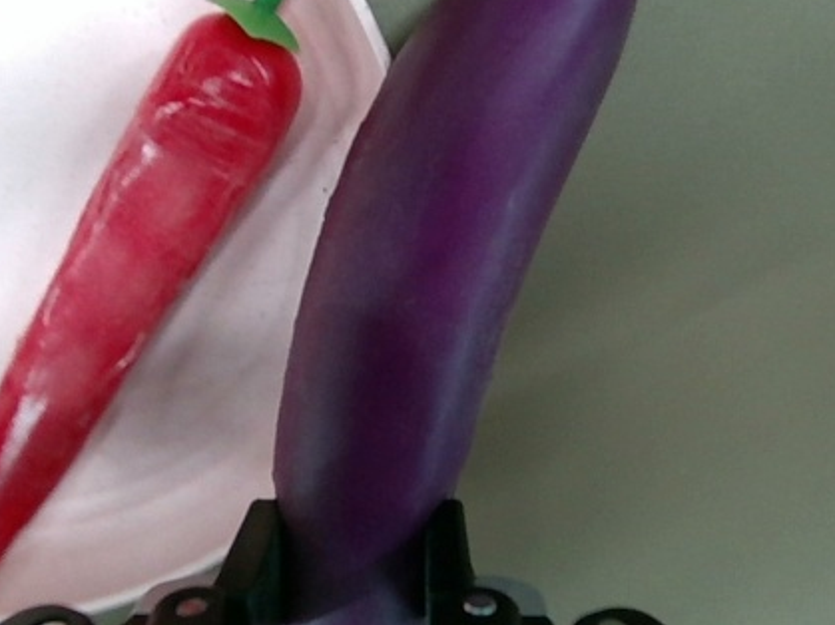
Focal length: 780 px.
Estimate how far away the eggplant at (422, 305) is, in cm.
14.4
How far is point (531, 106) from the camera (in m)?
0.134
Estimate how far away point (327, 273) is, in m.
0.142
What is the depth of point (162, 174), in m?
0.170
